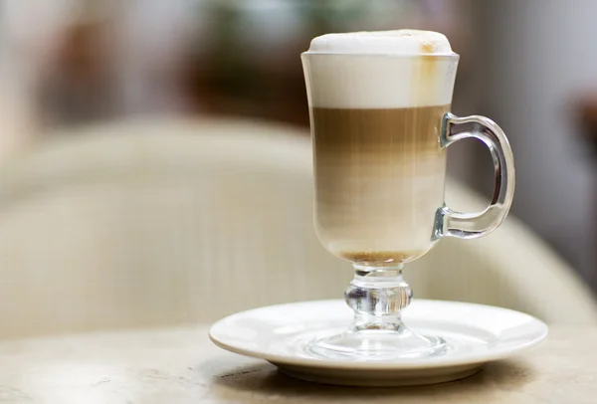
Give the 3D distance separating the glass mug at pixel (391, 184) and the white saucer at pixel (421, 317). Give it in mm. No need to be exact. Tell me briefly.
That's roughly 98 mm.
From where this photo was taken, how far away is the white saucer at pixel (421, 317)? Give it in mm. No need to be exact. Tell me briefly.
Looks like 803 mm.
Depth reading at pixel (364, 197)? Give it in mm. No need to be exact. Tell me briefly.
That's 735 mm.
What depth does the camera see the glass mug at? Give it in mm. No need to be exact. Tell me briefly.
About 735 mm.
Work out how far pixel (410, 82) is from the camera's viewpoint. Give it in mm. No need to be exact. Tell me briefly.
It's roughly 726 mm from the lens.
How far does pixel (331, 151) sit from pixel (364, 197)? Give it in mm. No need to be exact. Tell me briefly.
It's about 28 mm.
